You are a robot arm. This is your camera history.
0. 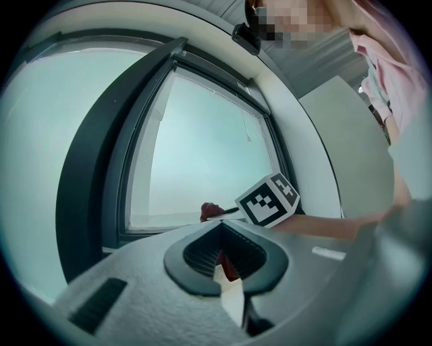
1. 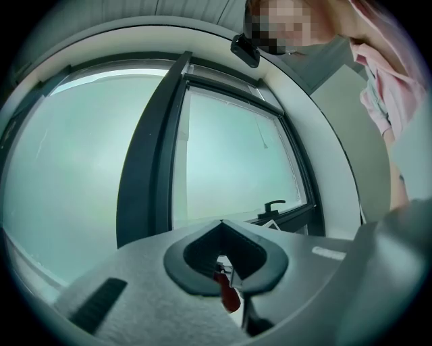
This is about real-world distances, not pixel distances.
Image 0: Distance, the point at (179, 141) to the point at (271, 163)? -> Looks like 63.4 cm.
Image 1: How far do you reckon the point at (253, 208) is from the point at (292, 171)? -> About 47.2 cm apart.
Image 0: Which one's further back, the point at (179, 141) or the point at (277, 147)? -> The more distant is the point at (277, 147).
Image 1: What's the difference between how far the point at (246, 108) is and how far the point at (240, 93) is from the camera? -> Looks like 8.6 cm.
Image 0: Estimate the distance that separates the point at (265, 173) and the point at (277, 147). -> Somewhere around 25.3 cm.
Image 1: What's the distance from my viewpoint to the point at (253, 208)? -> Estimated at 41.3 cm.
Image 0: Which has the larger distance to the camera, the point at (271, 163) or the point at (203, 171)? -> The point at (271, 163), by depth.
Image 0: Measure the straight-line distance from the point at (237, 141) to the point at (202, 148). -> I'd say 23.6 cm.
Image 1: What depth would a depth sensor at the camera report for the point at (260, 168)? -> The camera is 51.9 cm from the point at (260, 168).
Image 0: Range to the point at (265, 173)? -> It's 61.0 cm away.
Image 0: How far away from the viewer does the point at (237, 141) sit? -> It's about 54.3 cm away.
